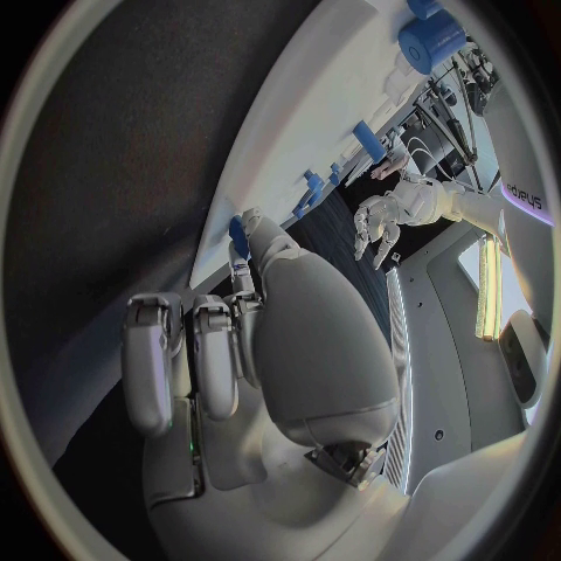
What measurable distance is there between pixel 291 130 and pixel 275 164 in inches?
0.91

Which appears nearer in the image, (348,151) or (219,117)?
(219,117)

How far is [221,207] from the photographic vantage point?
91mm

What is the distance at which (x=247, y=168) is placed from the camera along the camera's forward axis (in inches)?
2.99

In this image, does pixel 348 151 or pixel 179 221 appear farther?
pixel 348 151

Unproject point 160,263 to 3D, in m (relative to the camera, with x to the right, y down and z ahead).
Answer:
(-0.076, -0.009, 0.088)

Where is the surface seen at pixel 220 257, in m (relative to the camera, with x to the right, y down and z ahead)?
(-0.065, -0.021, 0.176)

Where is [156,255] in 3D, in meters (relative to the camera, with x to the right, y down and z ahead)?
(-0.072, -0.012, 0.078)

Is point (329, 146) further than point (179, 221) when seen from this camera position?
Yes

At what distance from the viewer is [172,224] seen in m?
0.073

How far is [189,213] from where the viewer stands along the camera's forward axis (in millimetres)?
79

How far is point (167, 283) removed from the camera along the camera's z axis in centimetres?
11.6

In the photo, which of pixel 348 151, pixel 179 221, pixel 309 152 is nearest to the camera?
pixel 179 221

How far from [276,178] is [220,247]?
0.249ft

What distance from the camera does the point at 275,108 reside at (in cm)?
5.0

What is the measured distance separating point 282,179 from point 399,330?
2223mm

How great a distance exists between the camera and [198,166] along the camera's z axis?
5.9cm

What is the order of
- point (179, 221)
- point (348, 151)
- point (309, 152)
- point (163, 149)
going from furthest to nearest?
point (348, 151) → point (309, 152) → point (179, 221) → point (163, 149)

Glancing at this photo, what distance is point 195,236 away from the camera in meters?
0.103

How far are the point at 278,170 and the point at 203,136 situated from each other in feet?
0.194

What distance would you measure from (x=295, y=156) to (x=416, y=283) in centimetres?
269.3

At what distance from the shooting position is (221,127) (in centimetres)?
5.2

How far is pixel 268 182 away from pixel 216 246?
0.064m
